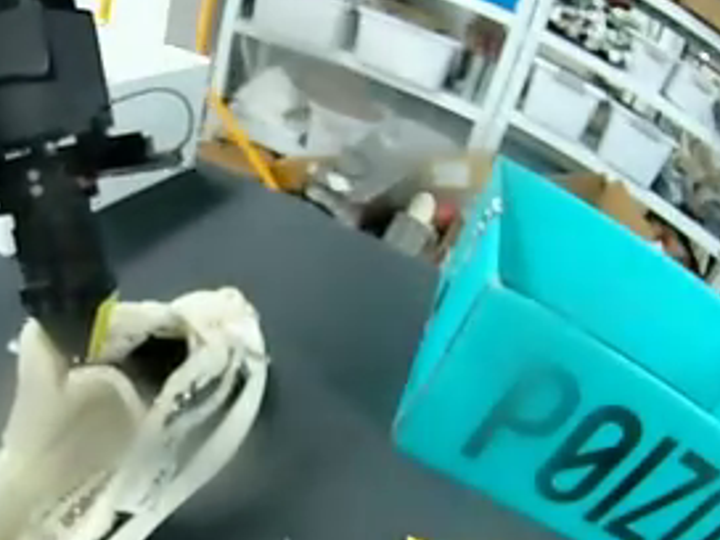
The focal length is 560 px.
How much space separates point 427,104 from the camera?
2.377m

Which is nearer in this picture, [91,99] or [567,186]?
[91,99]

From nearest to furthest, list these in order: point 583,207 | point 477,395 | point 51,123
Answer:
point 51,123 → point 477,395 → point 583,207

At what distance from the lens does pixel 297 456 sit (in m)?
0.368

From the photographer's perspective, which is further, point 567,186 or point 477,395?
point 567,186

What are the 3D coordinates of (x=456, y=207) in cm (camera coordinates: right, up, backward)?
(36.9, 23.6, -208.7)

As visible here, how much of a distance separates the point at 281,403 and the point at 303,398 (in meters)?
0.019

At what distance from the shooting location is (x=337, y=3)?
208.3 centimetres

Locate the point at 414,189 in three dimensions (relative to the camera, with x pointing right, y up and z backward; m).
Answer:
(0.208, 0.298, -2.062)

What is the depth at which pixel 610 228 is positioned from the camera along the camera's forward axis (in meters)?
0.571

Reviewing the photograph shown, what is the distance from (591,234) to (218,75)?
2.239 m

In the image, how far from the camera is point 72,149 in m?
0.224

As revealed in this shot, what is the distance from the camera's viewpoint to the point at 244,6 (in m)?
2.298

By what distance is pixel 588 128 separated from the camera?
2.093m

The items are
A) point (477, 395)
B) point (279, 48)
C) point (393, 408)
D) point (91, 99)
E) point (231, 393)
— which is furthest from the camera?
point (279, 48)

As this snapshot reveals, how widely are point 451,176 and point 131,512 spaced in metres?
1.922

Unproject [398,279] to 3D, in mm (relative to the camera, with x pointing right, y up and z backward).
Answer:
(42, -9, -610)

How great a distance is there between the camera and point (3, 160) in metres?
0.208

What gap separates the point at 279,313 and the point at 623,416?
0.982 feet

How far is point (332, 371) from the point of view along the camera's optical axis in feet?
1.481

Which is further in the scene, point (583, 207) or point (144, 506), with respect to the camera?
point (583, 207)

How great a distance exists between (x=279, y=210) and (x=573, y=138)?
1.792 metres

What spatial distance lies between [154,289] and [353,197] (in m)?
1.404
